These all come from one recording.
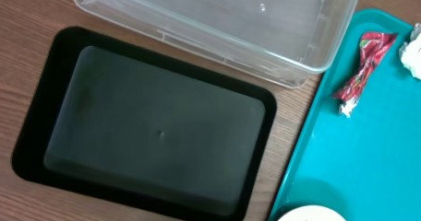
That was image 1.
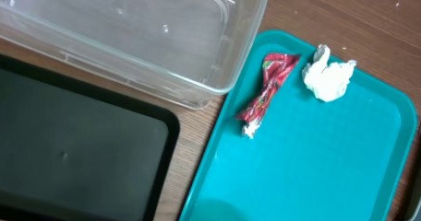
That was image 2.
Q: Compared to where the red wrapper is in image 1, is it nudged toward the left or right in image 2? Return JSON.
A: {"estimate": "left"}
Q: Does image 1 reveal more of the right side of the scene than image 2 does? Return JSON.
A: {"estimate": "no"}
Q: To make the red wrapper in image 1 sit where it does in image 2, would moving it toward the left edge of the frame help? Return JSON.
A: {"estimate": "yes"}
